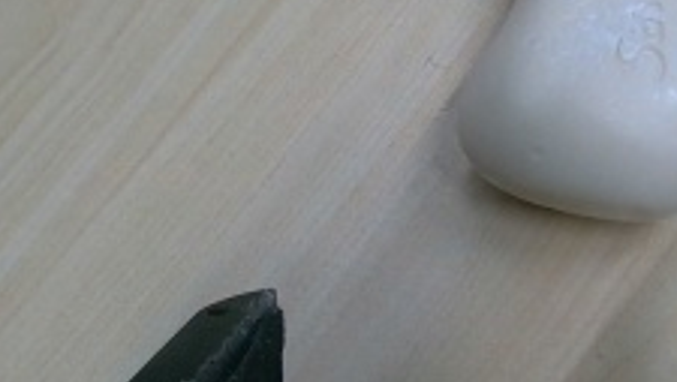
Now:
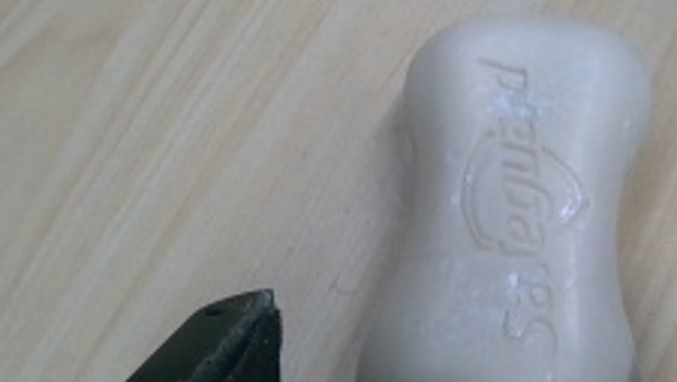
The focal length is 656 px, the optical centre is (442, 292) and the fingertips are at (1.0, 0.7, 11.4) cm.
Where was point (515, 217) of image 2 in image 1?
out of view
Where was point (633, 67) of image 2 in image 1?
out of view
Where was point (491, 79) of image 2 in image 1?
out of view
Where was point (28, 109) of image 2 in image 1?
out of view
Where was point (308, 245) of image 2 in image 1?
[406, 23]
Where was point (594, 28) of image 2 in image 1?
out of view
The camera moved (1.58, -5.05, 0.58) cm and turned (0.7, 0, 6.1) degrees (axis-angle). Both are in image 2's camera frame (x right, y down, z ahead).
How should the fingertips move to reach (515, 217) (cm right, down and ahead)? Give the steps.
Same point in image 1: out of view, so can't triangulate
Depth by eye ≈ 11.6 cm
Right of the camera = (x − centre x) × depth ÷ focal length = (515 − 442) × 11.6 ÷ 656 = 1.3 cm
Down from the camera = (y − centre y) × depth ÷ focal length = (217 − 292) × 11.6 ÷ 656 = -1.3 cm
Offset = (right, down, depth) − fingertips = (1.3, -1.3, 11.6) − (1.0, 0.7, 11.4) = (0.3, -2.0, 0.2) cm
Would closing now pinch that exact spot? no
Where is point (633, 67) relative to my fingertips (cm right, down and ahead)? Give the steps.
Same point in image 1: out of view, so can't triangulate
Depth by eye ≈ 12.9 cm
Right of the camera = (x − centre x) × depth ÷ focal length = (633 − 442) × 12.9 ÷ 656 = 3.8 cm
Down from the camera = (y − centre y) × depth ÷ focal length = (67 − 292) × 12.9 ÷ 656 = -4.4 cm
Offset = (right, down, depth) − fingertips = (3.8, -4.4, 12.9) − (1.0, 0.7, 11.4) = (2.8, -5.1, 1.5) cm
Would closing now pinch that exact spot? no
